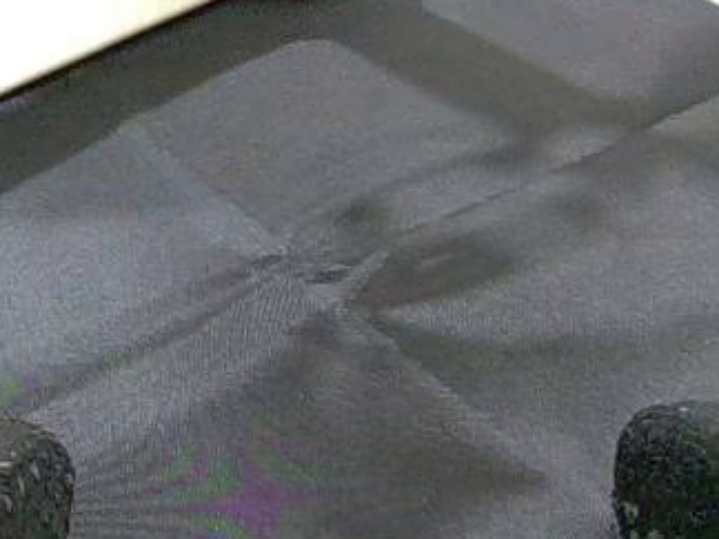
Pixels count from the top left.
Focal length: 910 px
closer one? the spot at (365,103) / the spot at (358,526)
Of the spot at (358,526) and the spot at (365,103), the one nearer the lens is the spot at (358,526).
am i right that the spot at (613,136) is further from camera than the spot at (309,214)
Reply YES or NO.
YES.
If I'm looking through this camera, how far away is the spot at (289,207)?
The distance between the camera and the spot at (289,207) comes out to 0.243 m.
Relative to the camera, is the spot at (274,309) nearer than the spot at (302,537)? Reply YES or NO.
NO.
If I drew a straight line from the spot at (289,207) to the spot at (309,214), how long would it be?
Measured point to point, the spot at (289,207) and the spot at (309,214) are 0.006 m apart.
